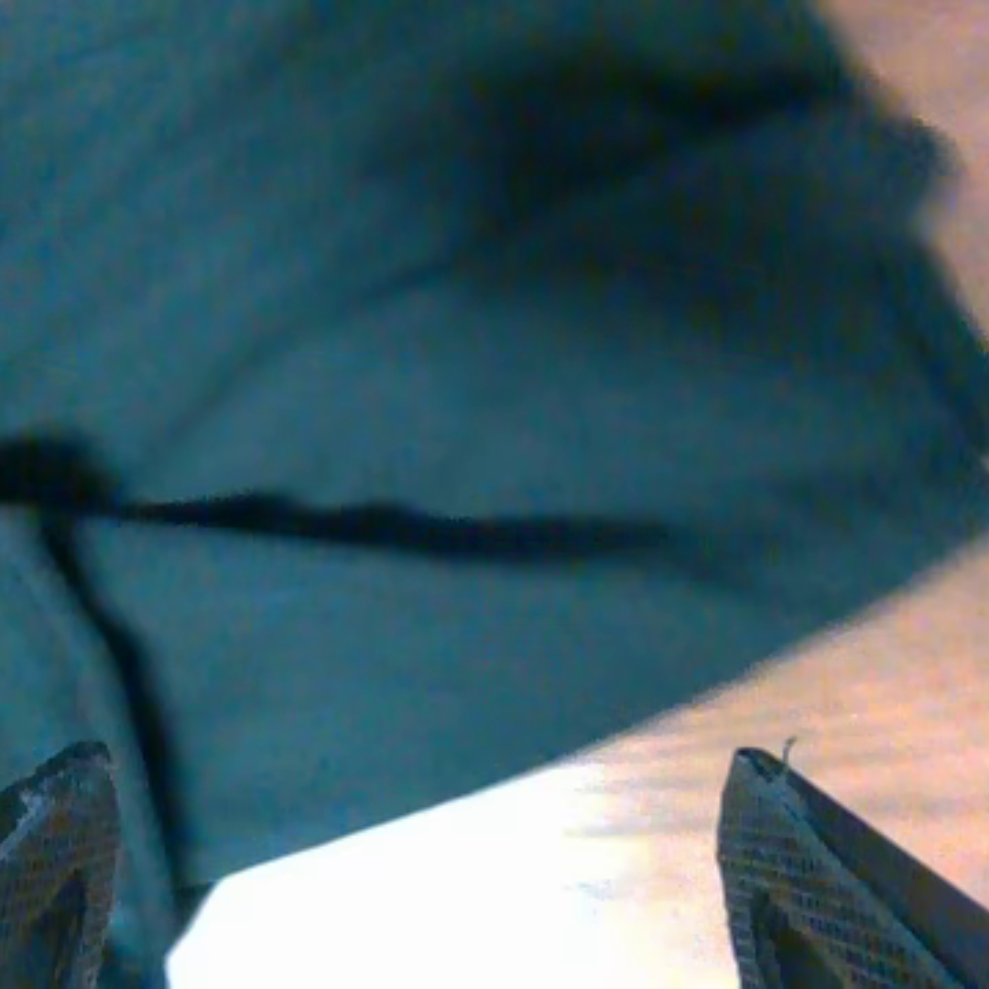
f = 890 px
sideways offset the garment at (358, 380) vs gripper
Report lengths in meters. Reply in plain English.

The left-right offset of the garment at (358, 380) with respect to the end effector is 0.017 m to the left.

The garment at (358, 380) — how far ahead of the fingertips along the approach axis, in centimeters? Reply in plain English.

The forward distance from the fingertips along the approach axis to the garment at (358, 380) is 15.7 cm.

